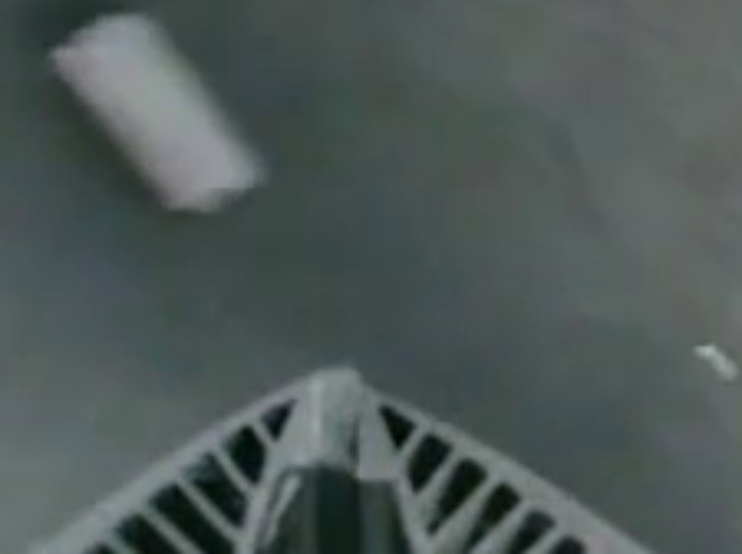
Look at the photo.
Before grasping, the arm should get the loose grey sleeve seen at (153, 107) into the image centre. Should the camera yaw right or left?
Left.
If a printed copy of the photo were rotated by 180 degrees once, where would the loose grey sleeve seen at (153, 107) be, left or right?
Right.
